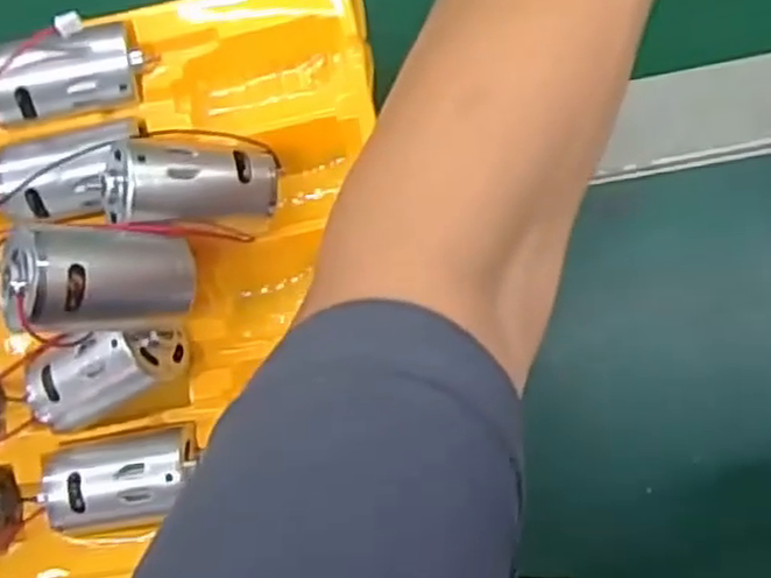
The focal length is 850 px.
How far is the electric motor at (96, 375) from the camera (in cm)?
32.0
